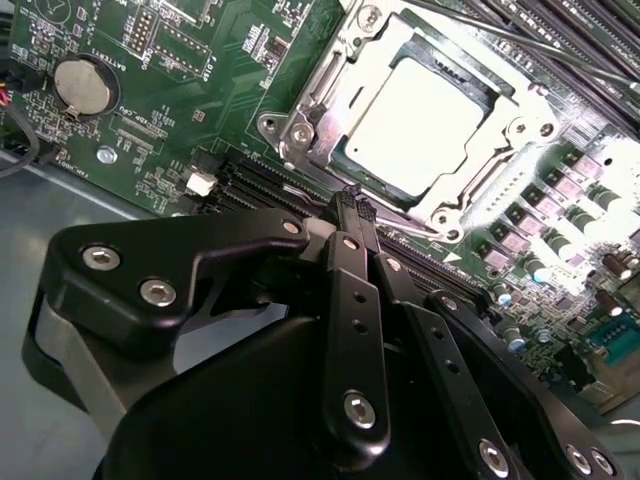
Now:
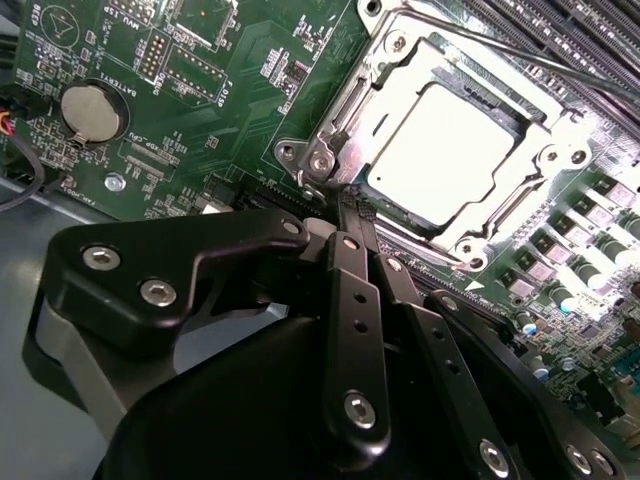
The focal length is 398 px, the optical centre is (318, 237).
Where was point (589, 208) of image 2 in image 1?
[558, 180]
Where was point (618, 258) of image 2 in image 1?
[586, 229]
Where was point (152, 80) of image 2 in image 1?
[140, 55]
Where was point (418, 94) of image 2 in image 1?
[391, 67]
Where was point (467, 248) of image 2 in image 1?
[443, 219]
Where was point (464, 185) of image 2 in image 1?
[437, 157]
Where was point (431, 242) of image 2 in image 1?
[408, 213]
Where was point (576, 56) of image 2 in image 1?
[541, 31]
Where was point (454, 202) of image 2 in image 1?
[429, 173]
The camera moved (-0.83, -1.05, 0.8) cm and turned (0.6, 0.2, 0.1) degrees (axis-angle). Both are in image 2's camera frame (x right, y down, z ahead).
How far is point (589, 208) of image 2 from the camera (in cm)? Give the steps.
Same point in image 1: (558, 180)
Lens distortion: small
With the camera's turn undone = (558, 180) rotated by (-0.6, -0.2, -0.1) degrees = (556, 184)
Shift in x = 556 − 589 = -33 px
Pixels from centre = 556 − 318 = 238 px
Depth = (focal length × move right − pixels from centre × move ahead) ÷ shift = (398 × (-0.83) − 238 × 0.8) ÷ (-33) = (-330.34 − 190.4) ÷ (-33) = -520.74 ÷ (-33) = 15.8 cm
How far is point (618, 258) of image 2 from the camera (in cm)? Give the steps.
Same point in image 1: (586, 229)
Lens distortion: small
With the camera's turn undone = (586, 229) rotated by (-0.6, -0.2, -0.1) degrees = (584, 233)
Shift in x = 584 − 618 = -34 px
Pixels from centre = 584 − 318 = 266 px
Depth = (focal length × move right − pixels from centre × move ahead) ÷ shift = (398 × (-0.83) − 266 × 0.8) ÷ (-34) = (-330.34 − 212.8) ÷ (-34) = -543.14 ÷ (-34) = 16.0 cm
